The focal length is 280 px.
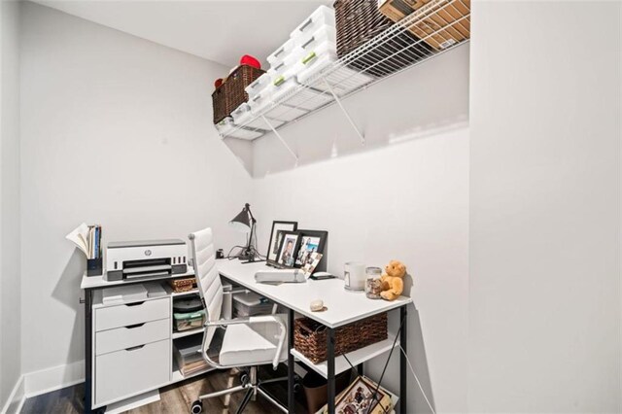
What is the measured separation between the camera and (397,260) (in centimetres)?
153

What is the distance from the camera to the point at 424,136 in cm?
144

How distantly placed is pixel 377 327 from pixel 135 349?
1.57 metres

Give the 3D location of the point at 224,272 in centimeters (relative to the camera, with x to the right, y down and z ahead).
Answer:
(-63, 48, 205)

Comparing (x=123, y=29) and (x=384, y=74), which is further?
(x=123, y=29)

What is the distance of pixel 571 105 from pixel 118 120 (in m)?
2.73

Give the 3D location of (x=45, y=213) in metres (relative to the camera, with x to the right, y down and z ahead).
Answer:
(-1.88, 0.04, 1.99)

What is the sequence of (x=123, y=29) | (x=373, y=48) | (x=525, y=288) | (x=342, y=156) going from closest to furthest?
(x=525, y=288) < (x=373, y=48) < (x=342, y=156) < (x=123, y=29)

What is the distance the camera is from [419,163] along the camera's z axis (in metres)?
1.46

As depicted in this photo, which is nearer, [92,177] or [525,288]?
[525,288]

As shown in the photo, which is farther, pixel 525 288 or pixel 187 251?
pixel 187 251

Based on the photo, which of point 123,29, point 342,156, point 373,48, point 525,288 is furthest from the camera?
point 123,29

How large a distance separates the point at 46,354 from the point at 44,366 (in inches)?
3.3

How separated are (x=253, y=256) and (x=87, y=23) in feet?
7.33

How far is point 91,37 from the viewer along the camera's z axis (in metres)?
2.17

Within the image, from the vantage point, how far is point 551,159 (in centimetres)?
57

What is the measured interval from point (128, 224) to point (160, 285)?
1.89ft

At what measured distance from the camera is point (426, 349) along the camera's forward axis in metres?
1.41

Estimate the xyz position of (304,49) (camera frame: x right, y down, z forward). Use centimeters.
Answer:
(-4, -91, 163)

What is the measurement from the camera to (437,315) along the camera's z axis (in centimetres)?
136

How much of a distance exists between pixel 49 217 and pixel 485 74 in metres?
2.67

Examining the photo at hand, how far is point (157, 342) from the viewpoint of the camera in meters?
1.92

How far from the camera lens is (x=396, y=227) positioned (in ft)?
5.13
